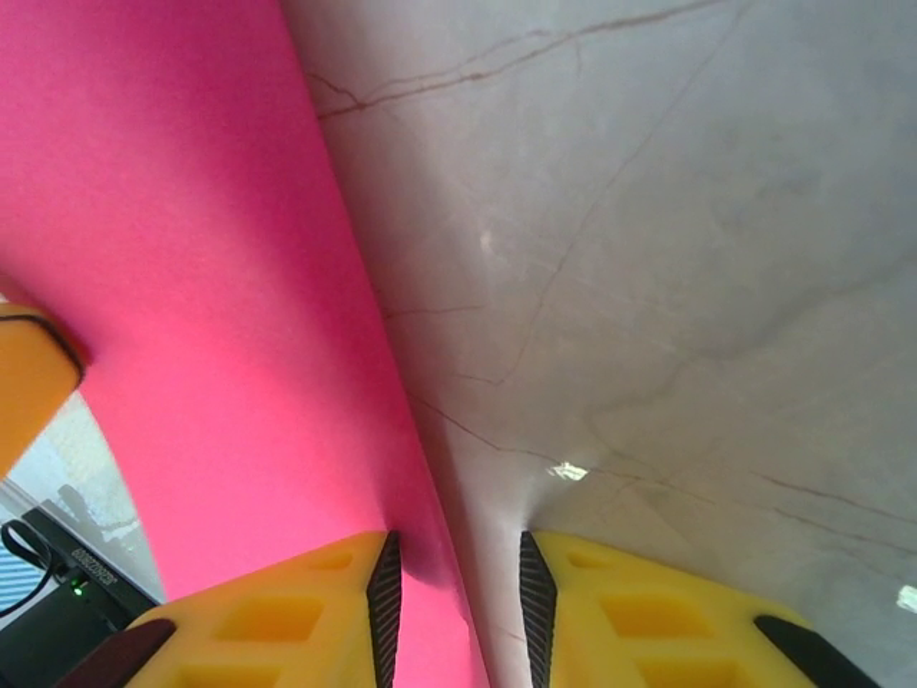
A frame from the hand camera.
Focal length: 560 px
> In which direction and by how much should the end effector translate sideways to align with the pink paper located at 174,218?
left 4.2 cm
> Distance the end effector must still advance to come level with the pink paper located at 174,218?
1.4 cm
> In the wrist cam view, is the pink paper located at 174,218 up or down from where the gripper points, and by how much?
up 5.3 cm
